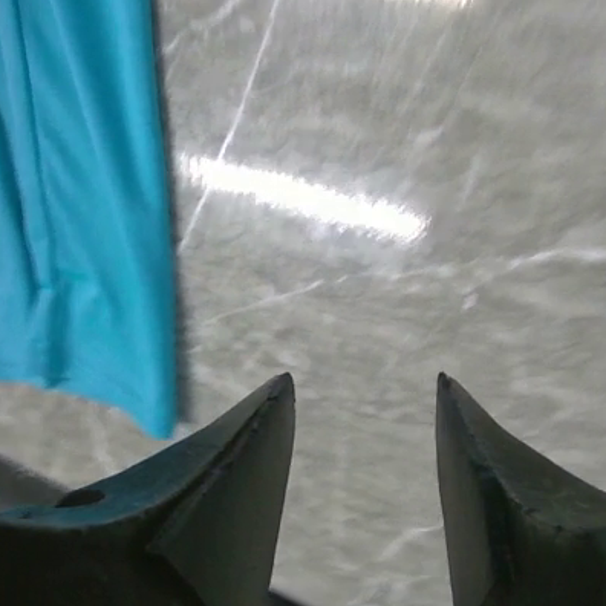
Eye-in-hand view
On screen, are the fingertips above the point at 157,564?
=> yes
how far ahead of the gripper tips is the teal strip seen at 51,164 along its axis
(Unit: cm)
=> 22.2 centimetres
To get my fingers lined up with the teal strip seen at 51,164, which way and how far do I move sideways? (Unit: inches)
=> 7.9 inches left
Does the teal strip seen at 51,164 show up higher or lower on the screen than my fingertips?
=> higher
